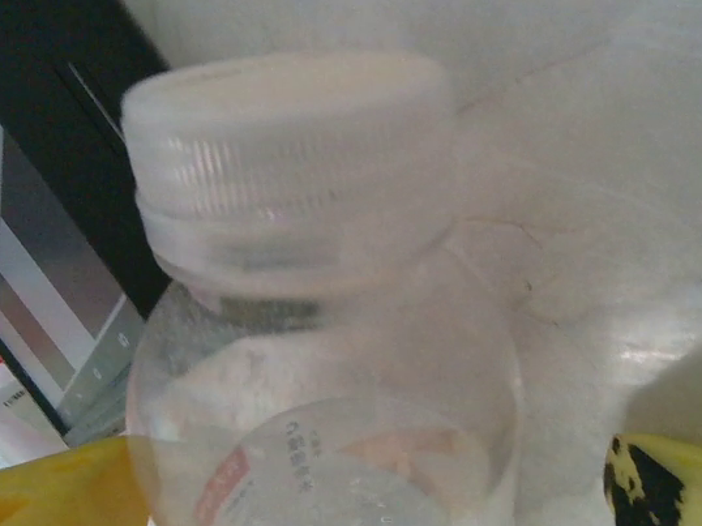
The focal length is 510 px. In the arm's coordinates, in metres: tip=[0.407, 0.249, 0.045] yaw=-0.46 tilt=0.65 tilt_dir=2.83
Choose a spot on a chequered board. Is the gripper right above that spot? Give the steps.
Chequered board: pixel (34, 278)
Spot straight below the gripper: (377, 461)
Gap right in the picture: about -0.108 m
Gap up in the picture: about 0.004 m
Picture right, in the arm's axes = (cos(yaw), sin(yaw)) = (cos(-0.46), sin(-0.46)) = (0.896, -0.444)
Picture up, in the arm's axes = (-sin(yaw), cos(yaw)) = (0.444, 0.896)
Move = gap right * picture right + gap up * picture up = -0.108 * (0.896, -0.444) + 0.004 * (0.444, 0.896) = (-0.095, 0.052) m
Goal = tip + move = (0.407, 0.249) + (-0.095, 0.052) = (0.312, 0.301) m
Length of the move = sqrt((-0.095)^2 + 0.052^2) = 0.108 m
Lined up (within 0.02 m)? 0.108 >= 0.02, so no
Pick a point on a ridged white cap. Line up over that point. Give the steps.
Ridged white cap: pixel (304, 145)
Spot straight below the gripper: (377, 461)
Gap right in the picture: about -0.023 m
Gap up in the picture: about 0.051 m
Picture right, in the arm's axes = (cos(yaw), sin(yaw)) = (cos(-0.46), sin(-0.46)) = (0.896, -0.444)
Picture up, in the arm's axes = (-sin(yaw), cos(yaw)) = (0.444, 0.896)
Move = gap right * picture right + gap up * picture up = -0.023 * (0.896, -0.444) + 0.051 * (0.444, 0.896) = (0.002, 0.056) m
Goal = tip + move = (0.407, 0.249) + (0.002, 0.056) = (0.409, 0.305) m
Length of the move = sqrt(0.002^2 + 0.056^2) = 0.056 m
Lined up already (within 0.02 m)? 0.056 >= 0.02, so no
